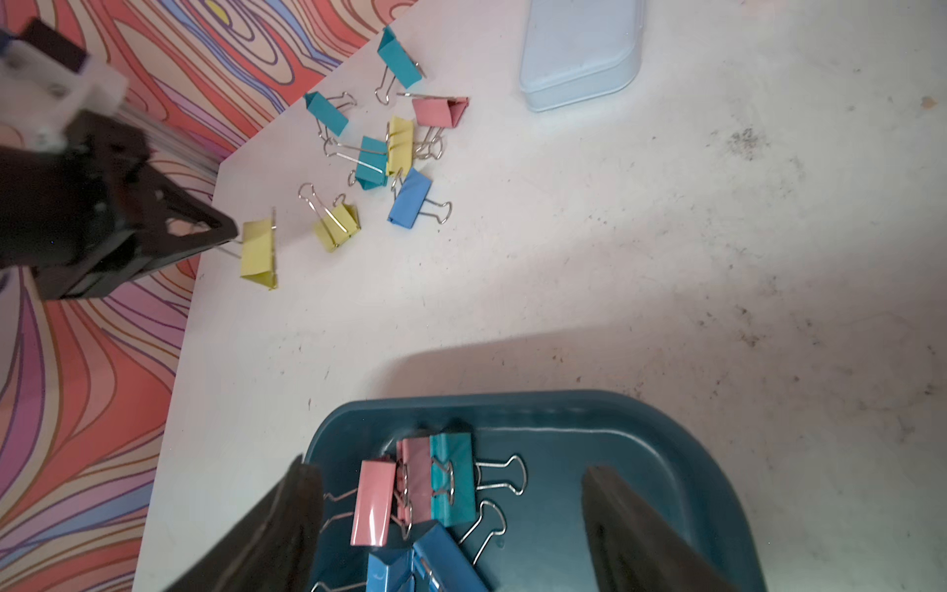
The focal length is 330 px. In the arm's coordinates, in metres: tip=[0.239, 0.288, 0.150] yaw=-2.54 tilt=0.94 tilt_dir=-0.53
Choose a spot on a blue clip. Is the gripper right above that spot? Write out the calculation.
Blue clip: at (452, 449)
Spot straight below the gripper: (572, 455)
Error right in the picture ≈ -0.075 m
Error up in the picture ≈ 0.002 m
Picture right, in the arm's axes = (cos(yaw), sin(yaw)) = (cos(-2.54), sin(-2.54)) = (-0.824, -0.566)
Picture up, in the arm's axes = (-sin(yaw), cos(yaw)) = (0.566, -0.824)
Move = error right × picture right + error up × picture up = -0.075 × (-0.824, -0.566) + 0.002 × (0.566, -0.824) = (0.063, 0.041) m
Goal = tip + move = (0.239, 0.288) + (0.063, 0.041) = (0.302, 0.329) m
Distance to move = √(0.063² + 0.041²) = 0.075 m
Lined up (within 0.02 m)? 0.075 ≥ 0.02, so no
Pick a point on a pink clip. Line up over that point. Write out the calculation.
Pink clip: at (412, 447)
Spot straight below the gripper: (572, 455)
Error right in the picture ≈ -0.108 m
Error up in the picture ≈ 0.002 m
Picture right, in the arm's axes = (cos(yaw), sin(yaw)) = (cos(-2.54), sin(-2.54)) = (-0.824, -0.566)
Picture up, in the arm's axes = (-sin(yaw), cos(yaw)) = (0.566, -0.824)
Move = error right × picture right + error up × picture up = -0.108 × (-0.824, -0.566) + 0.002 × (0.566, -0.824) = (0.090, 0.059) m
Goal = tip + move = (0.239, 0.288) + (0.090, 0.059) = (0.329, 0.347) m
Distance to move = √(0.090² + 0.059²) = 0.108 m
Lined up already (within 0.02 m)? 0.108 ≥ 0.02, so no
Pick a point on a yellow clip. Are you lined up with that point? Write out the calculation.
Yellow clip: at (399, 138)
Spot straight below the gripper: (572, 455)
Error right in the picture ≈ -0.139 m
Error up in the picture ≈ 0.280 m
Picture right, in the arm's axes = (cos(yaw), sin(yaw)) = (cos(-2.54), sin(-2.54)) = (-0.824, -0.566)
Picture up, in the arm's axes = (-sin(yaw), cos(yaw)) = (0.566, -0.824)
Move = error right × picture right + error up × picture up = -0.139 × (-0.824, -0.566) + 0.280 × (0.566, -0.824) = (0.273, -0.152) m
Goal = tip + move = (0.239, 0.288) + (0.273, -0.152) = (0.512, 0.136) m
Distance to move = √(0.273² + (-0.152)²) = 0.312 m
Lined up (within 0.02 m)? 0.312 ≥ 0.02, so no
